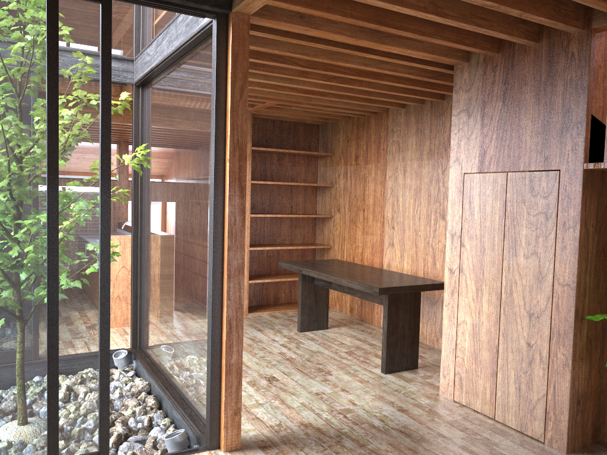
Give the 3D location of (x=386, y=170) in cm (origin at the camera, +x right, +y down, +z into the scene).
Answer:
(79, -64, 557)

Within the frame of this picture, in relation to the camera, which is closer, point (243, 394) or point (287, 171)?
point (243, 394)

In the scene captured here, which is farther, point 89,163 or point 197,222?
point 197,222

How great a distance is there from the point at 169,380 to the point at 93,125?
2056 millimetres

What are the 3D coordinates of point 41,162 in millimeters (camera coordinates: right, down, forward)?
(-1187, -300, 2302)

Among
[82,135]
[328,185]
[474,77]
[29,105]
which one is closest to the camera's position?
[29,105]

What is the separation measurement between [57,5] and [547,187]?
264 cm

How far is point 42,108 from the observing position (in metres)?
2.29

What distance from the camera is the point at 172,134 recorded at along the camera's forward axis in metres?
3.65

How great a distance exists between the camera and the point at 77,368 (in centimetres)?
248

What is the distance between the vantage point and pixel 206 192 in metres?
3.04

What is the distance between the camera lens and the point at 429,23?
2.98 meters

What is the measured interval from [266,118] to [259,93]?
1.45m

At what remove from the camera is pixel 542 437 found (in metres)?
3.02

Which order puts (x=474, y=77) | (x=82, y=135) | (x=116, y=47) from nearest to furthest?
(x=82, y=135) < (x=474, y=77) < (x=116, y=47)

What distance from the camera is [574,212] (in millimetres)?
2834

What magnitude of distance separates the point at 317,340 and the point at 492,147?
102 inches

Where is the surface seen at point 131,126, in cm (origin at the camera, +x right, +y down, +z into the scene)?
(-202, -116, 587)

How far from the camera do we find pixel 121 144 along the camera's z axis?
757 cm

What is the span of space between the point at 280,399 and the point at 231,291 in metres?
1.17

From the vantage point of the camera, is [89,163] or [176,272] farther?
[176,272]

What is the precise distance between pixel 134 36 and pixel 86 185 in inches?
96.7

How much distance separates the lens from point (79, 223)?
96.0 inches
